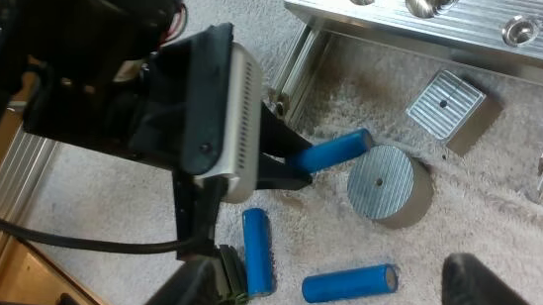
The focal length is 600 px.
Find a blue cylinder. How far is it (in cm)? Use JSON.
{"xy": [376, 280], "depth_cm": 37.9}
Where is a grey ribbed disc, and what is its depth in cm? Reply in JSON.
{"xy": [381, 177], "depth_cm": 38.8}
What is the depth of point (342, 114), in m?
0.459
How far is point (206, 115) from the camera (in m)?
0.312
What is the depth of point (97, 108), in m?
0.348
